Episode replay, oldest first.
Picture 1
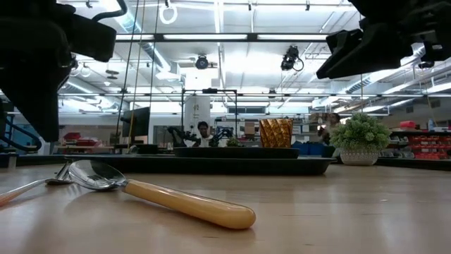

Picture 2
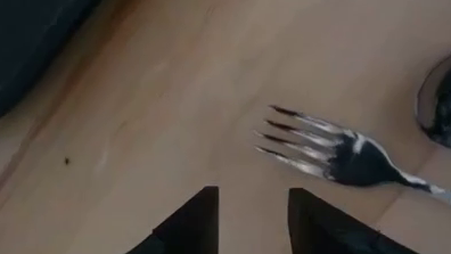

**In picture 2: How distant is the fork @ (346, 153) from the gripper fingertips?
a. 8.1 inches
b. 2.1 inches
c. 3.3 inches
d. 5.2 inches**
b

